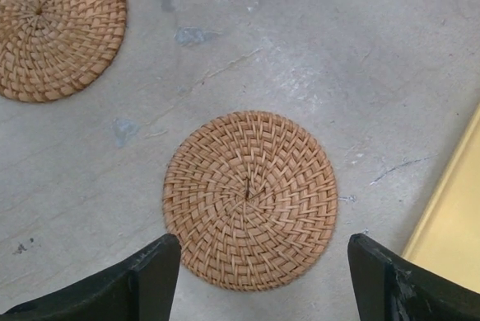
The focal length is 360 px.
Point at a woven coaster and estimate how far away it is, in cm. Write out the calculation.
Location: (249, 181)
Endpoints: (250, 111), (250, 290)
Span in pixels = 290 - 111 = 179 px
Physical span ≈ 10.0 cm
Depth = focal length · physical span / span in pixels = 360 · 10.0 / 179 = 20.1 cm
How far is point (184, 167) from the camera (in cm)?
20.3
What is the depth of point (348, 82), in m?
0.206
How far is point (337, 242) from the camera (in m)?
0.197
